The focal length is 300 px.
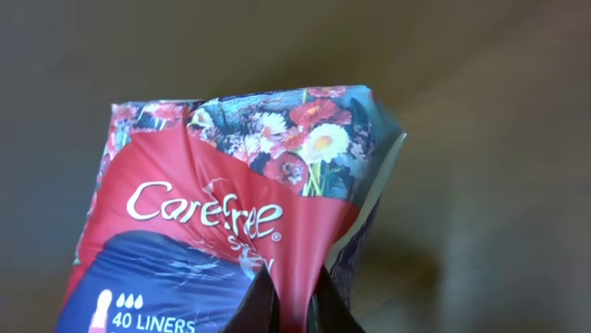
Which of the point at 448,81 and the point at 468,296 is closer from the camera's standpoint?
the point at 468,296

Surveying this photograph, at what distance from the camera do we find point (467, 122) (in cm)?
30.4

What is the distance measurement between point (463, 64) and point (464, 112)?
58 mm

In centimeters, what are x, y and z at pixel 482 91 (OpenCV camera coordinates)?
(19.7, -7.7, 30.9)

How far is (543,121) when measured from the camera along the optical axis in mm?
272

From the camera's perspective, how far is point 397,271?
28.2 cm

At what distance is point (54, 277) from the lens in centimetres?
32.4

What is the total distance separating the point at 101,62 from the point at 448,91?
1.381 feet

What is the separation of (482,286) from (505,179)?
97mm

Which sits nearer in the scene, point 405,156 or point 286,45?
point 405,156

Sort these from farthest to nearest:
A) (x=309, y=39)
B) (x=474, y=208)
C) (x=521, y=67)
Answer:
1. (x=309, y=39)
2. (x=521, y=67)
3. (x=474, y=208)

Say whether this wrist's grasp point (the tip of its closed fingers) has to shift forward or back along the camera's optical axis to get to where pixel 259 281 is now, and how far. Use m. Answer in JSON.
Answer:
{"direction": "back", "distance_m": 0.019}

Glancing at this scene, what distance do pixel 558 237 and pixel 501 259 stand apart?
1.74 inches

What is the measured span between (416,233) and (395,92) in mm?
161

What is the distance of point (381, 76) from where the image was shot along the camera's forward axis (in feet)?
1.155

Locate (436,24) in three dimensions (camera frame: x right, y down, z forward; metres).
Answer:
(0.166, -0.163, 0.345)

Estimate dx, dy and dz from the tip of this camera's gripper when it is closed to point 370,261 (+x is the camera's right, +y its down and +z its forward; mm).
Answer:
(78, 61, 202)

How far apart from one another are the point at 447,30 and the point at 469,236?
0.746 ft

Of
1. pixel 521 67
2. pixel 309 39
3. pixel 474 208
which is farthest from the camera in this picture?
pixel 309 39

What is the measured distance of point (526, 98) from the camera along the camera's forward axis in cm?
28.7

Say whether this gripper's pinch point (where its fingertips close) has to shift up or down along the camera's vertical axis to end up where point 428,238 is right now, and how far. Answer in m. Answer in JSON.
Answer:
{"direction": "down", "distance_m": 0.034}

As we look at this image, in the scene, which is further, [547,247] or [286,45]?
[286,45]

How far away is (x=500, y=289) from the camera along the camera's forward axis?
242 mm

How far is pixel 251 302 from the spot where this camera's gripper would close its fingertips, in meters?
0.031

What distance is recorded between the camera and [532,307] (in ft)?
0.751

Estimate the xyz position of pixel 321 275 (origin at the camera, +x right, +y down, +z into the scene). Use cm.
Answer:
(0.8, 2.9, 7.9)

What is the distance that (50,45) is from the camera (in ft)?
1.289
